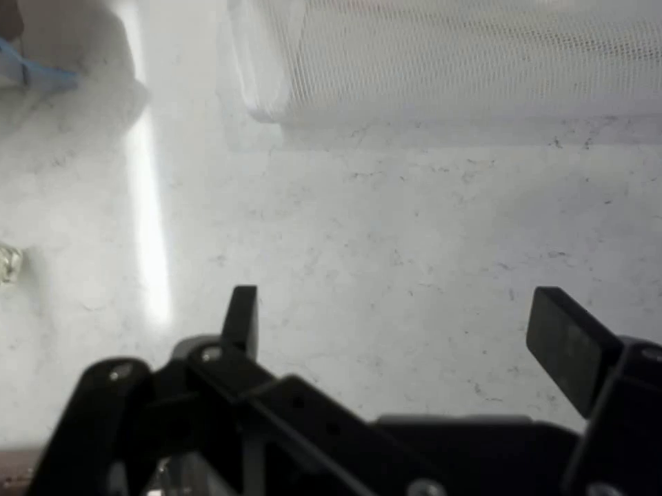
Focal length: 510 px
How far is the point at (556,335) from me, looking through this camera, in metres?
Roughly 0.15 m.

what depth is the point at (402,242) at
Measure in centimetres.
That's 35 cm.

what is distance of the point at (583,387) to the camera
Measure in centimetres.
13 cm, roughly.

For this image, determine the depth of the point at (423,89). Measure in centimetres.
It's 35 cm away.

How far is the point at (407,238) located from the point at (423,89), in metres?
Around 0.10 m.

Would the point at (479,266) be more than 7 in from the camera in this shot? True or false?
True.

